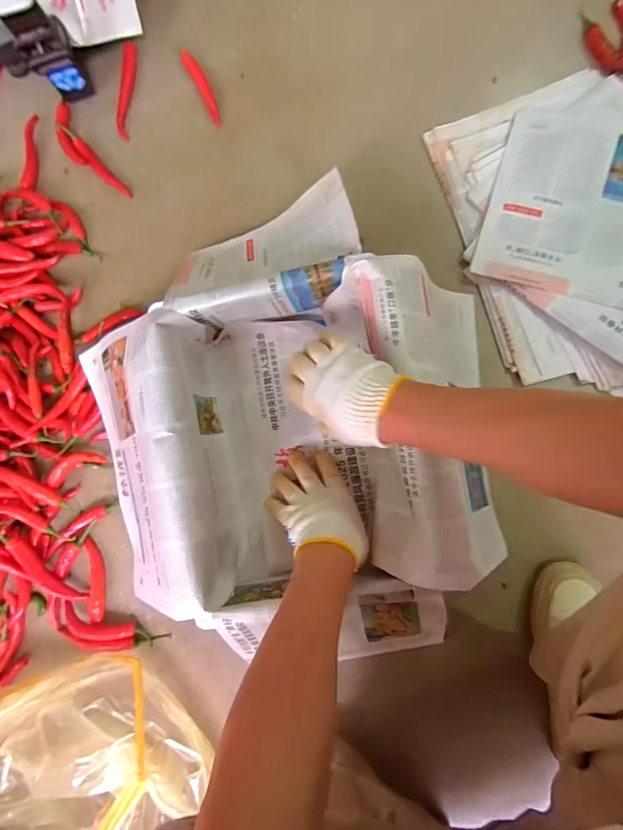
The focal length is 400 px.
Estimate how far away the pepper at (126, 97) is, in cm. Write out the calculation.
Opposite edges: (131, 41), (122, 138)
Actual size ≈ 16.4 cm
Size in pixels = sqrt((131 - 122)^2 + (138 - 41)^2) = 97 px
Distance = focal length * actual size / size in pixels = 400 * 16.4 / 97 = 67.6 cm
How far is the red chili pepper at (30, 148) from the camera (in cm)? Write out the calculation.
Opposite edges: (34, 114), (28, 190)
Actual size ≈ 13.0 cm
Size in pixels = sqrt((34 - 28)^2 + (190 - 114)^2) = 76 px
Distance = focal length * actual size / size in pixels = 400 * 13.0 / 76 = 68.4 cm
